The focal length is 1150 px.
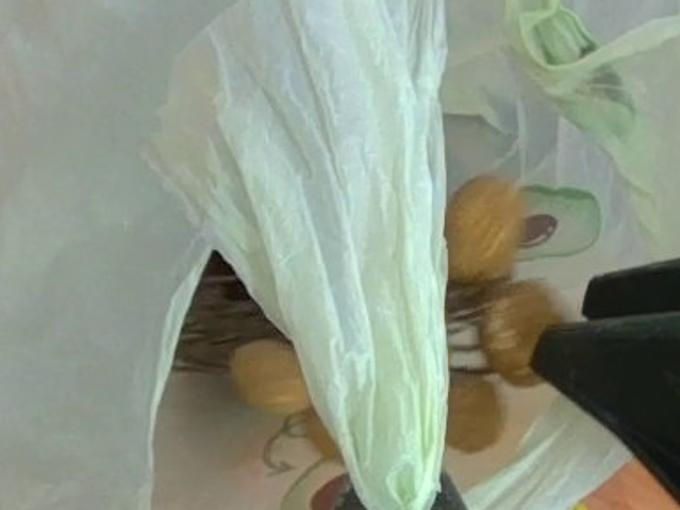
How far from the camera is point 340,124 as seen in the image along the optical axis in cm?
13.1

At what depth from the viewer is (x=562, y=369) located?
0.867 ft

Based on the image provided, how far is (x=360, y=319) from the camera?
12.9cm

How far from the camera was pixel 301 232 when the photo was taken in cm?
13.0

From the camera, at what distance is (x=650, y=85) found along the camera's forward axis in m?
0.284

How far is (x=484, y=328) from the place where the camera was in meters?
0.275

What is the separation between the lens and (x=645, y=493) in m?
0.681
